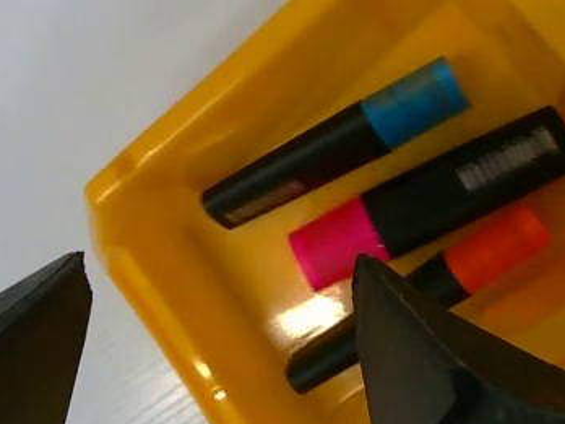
Tell me the distance between the camera and the blue cap located at (426, 98). Measure in cm. Round it.
21 cm
From where this photo was taken, how far away is the orange cap located at (512, 236) in cm? Round it.
21 cm
is the blue cap located at (426, 98) thinner than 0.8 cm across
Yes or no?
No
Does the orange cap located at (512, 236) surpass 4 cm in width? Yes or no?
No
The blue cap located at (426, 98) — how long is it in cm? Round it.
3 cm
If you measured the orange cap located at (512, 236) with a tape, what would you get along its longest side in cm? Round it.
3 cm
